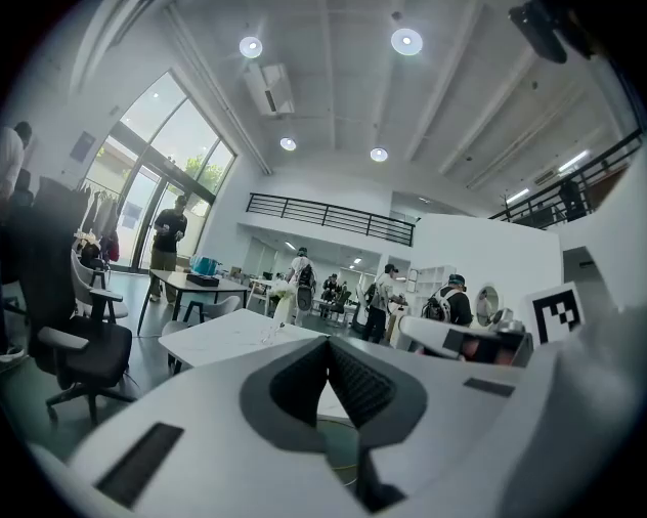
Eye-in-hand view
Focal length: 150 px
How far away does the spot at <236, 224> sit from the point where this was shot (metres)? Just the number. 5.06
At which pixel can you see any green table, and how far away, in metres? can't see any green table
